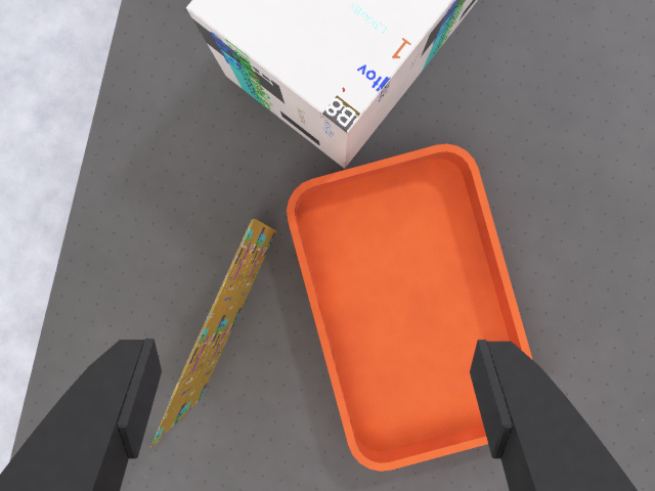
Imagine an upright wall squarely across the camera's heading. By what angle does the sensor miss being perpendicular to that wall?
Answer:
approximately 2°
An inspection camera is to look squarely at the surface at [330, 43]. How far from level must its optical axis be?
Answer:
approximately 90°
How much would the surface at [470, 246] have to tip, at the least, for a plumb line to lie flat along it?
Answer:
approximately 90°
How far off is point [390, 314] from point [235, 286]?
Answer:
approximately 11.1 centimeters
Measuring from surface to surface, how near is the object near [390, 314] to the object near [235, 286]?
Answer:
approximately 1.0 centimeters
